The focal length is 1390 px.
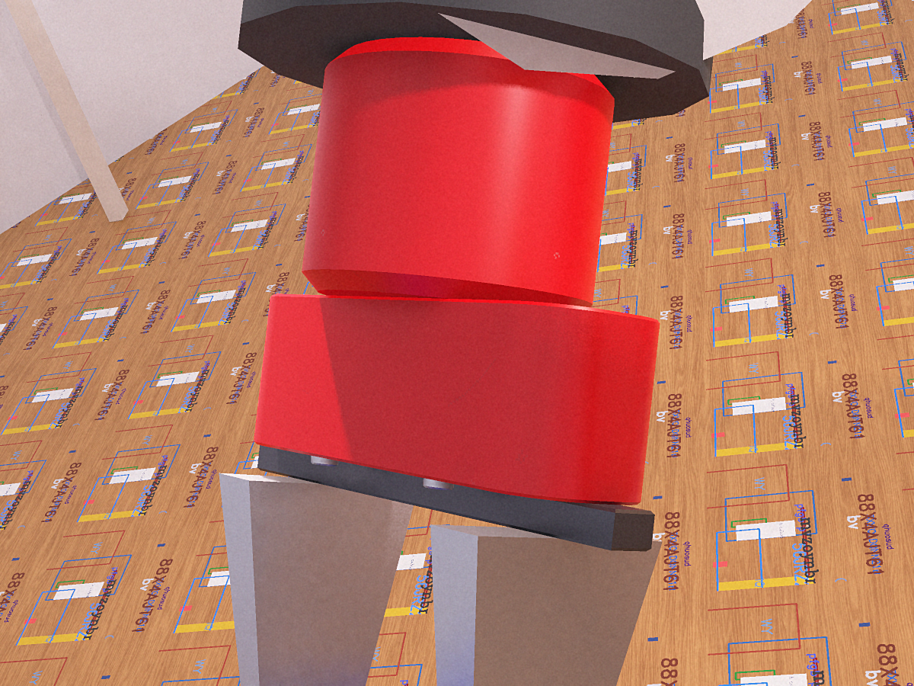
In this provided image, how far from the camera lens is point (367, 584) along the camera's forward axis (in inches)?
10.63

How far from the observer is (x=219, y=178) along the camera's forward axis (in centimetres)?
334.2

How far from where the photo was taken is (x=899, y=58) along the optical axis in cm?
294.8

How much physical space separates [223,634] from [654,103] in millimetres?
1930

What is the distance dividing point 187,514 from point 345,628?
6.975 ft

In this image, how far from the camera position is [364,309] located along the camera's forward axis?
0.785 ft

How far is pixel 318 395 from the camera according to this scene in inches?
9.75

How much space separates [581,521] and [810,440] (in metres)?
1.955

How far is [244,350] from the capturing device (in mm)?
2700

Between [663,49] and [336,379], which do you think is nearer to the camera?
[663,49]

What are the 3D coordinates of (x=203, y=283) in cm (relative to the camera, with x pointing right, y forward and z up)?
(-53.7, 295.4, 12.7)

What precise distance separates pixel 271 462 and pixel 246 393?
7.647ft

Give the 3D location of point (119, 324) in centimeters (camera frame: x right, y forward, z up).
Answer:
(-70.3, 290.7, 3.9)

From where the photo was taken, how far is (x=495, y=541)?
20.2 centimetres

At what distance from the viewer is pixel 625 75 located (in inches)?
8.88

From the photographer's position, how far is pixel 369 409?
235 mm

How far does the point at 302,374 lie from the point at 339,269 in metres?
0.034

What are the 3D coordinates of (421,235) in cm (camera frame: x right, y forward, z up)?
(-0.6, 21.9, 1.7)

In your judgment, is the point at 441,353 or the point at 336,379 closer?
the point at 441,353

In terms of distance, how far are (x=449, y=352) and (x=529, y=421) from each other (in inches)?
0.83
